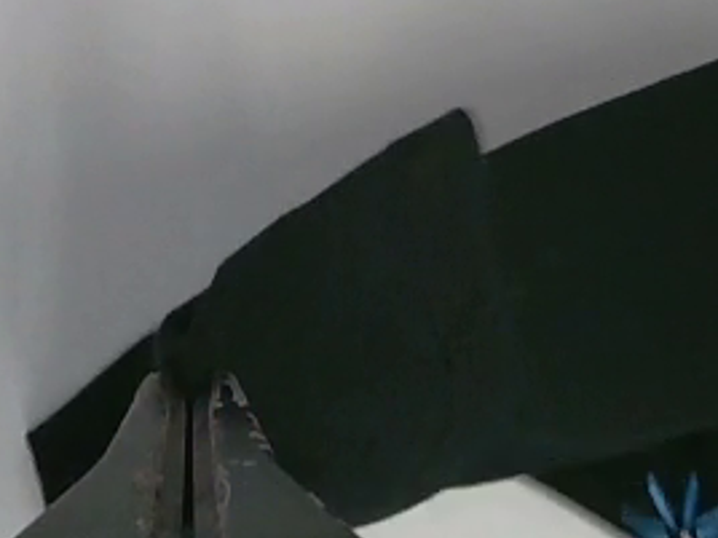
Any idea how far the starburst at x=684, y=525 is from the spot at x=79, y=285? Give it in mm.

291

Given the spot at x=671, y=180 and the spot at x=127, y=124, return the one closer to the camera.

spot at x=671, y=180

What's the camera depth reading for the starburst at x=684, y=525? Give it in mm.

489

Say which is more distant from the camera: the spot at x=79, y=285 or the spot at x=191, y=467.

spot at x=79, y=285

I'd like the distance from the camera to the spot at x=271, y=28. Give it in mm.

448

